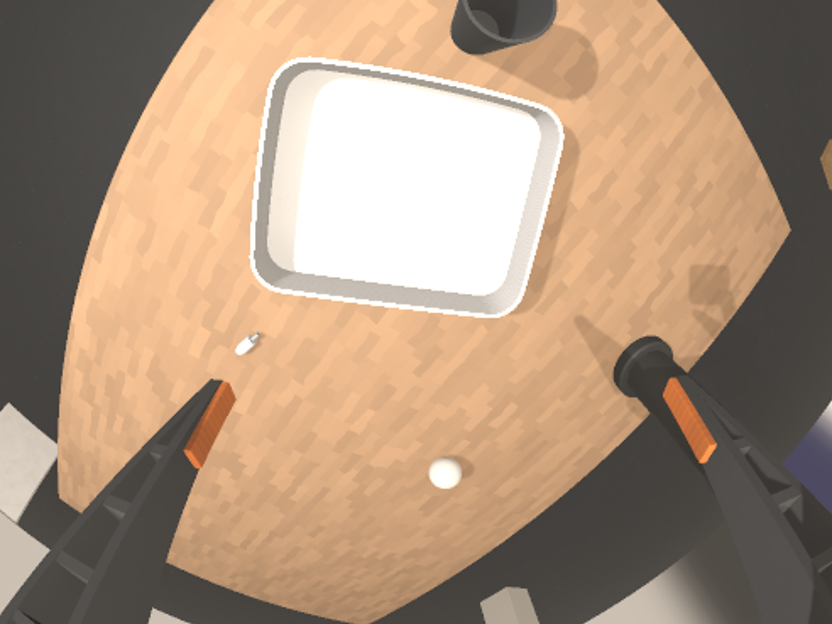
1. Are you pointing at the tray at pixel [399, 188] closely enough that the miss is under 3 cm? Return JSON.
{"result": false}
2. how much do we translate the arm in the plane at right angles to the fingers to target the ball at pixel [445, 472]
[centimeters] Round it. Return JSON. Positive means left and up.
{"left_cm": 1, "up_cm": -36}
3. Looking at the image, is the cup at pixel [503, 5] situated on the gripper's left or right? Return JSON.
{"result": "right"}
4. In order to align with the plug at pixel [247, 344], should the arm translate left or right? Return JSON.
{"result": "left"}
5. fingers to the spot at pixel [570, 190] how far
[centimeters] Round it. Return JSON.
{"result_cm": 34}
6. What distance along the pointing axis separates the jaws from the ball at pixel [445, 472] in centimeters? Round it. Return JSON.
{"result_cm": 22}
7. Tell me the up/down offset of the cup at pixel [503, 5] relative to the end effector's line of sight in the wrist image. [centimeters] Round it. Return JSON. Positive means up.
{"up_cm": 14}
